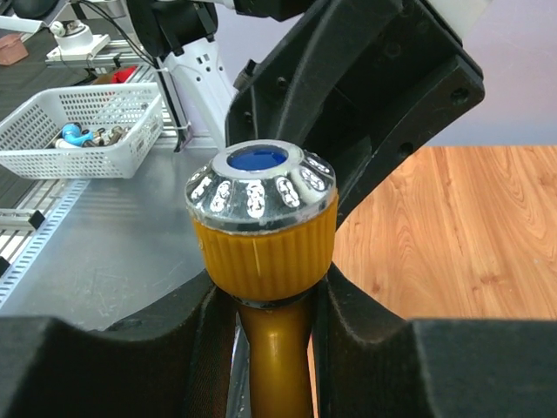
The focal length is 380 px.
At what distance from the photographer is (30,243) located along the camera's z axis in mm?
712

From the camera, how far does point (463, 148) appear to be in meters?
0.750

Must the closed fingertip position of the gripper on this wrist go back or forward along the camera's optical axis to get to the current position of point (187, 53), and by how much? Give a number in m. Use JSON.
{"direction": "forward", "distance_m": 0.316}

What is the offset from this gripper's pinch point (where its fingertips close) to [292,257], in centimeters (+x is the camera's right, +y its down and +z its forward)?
(0.4, -0.6, -5.2)

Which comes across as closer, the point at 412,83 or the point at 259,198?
the point at 259,198

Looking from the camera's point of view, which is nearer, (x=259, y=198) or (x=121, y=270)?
(x=259, y=198)

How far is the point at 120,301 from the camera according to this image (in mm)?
597

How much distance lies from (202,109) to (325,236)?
434 millimetres

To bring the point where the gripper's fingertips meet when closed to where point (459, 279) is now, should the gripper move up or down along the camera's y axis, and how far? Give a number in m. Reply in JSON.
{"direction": "down", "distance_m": 0.086}

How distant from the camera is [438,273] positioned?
1.838ft

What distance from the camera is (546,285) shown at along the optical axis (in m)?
0.522

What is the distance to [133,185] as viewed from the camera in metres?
0.796

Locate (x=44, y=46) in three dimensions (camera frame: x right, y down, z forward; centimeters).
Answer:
(-235.4, -163.8, 381.4)

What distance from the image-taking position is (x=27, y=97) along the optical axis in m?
3.051

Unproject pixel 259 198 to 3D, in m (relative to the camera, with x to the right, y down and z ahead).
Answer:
(-0.004, -0.003, 0.093)

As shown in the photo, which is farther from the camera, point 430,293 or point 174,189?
point 174,189

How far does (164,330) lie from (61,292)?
0.661 metres

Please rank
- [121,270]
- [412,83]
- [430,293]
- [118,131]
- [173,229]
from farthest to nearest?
[118,131], [173,229], [121,270], [430,293], [412,83]

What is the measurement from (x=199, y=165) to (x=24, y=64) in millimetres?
3737

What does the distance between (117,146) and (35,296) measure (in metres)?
0.293

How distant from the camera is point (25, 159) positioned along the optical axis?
781 mm

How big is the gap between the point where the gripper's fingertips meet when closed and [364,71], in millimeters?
93

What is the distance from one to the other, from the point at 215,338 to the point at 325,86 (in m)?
0.110

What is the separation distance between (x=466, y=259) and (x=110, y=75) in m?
1.195

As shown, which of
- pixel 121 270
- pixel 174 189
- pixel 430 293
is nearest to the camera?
pixel 430 293

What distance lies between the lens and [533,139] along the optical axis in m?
0.759

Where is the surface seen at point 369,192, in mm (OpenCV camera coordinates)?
(43, -8, 175)
